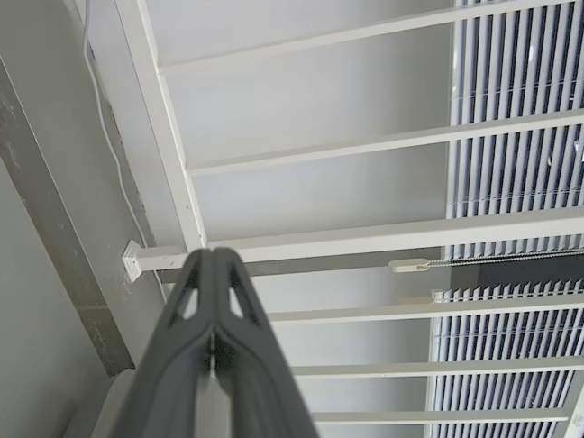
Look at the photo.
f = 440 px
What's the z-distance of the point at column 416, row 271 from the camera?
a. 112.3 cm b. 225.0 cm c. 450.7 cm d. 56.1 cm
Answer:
a
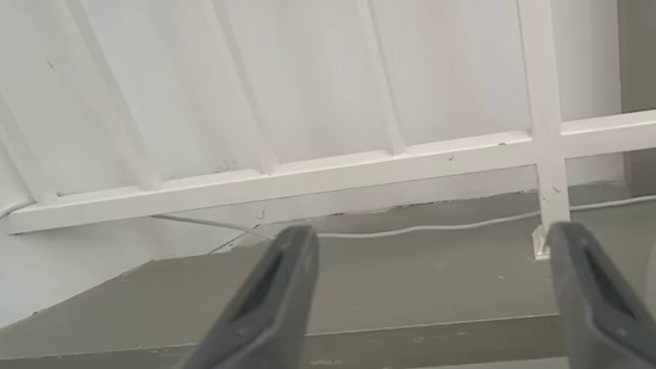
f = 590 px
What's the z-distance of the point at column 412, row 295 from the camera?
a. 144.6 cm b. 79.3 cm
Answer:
b
